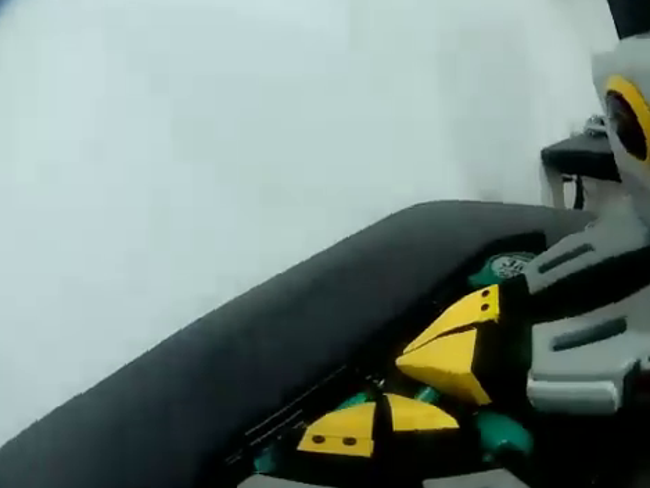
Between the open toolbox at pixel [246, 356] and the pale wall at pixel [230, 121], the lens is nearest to the open toolbox.
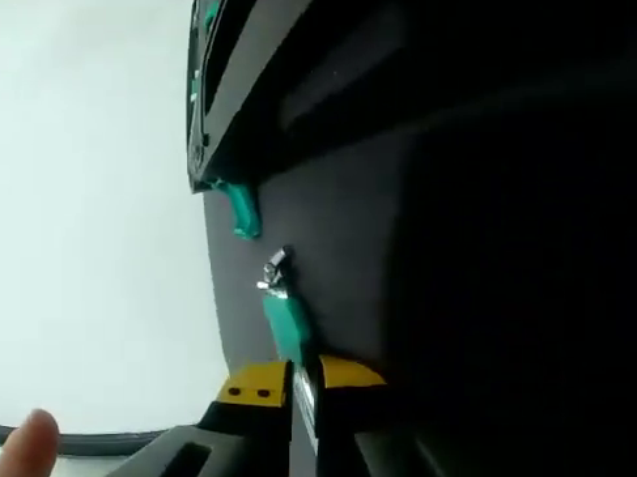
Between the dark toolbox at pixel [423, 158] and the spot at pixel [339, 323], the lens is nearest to the dark toolbox at pixel [423, 158].
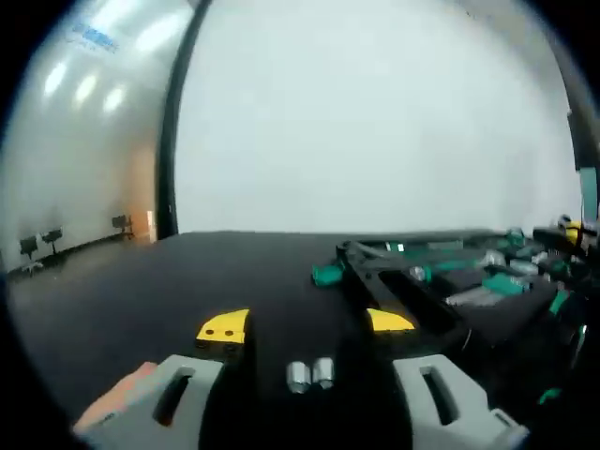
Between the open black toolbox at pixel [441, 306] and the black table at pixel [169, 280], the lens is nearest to the open black toolbox.
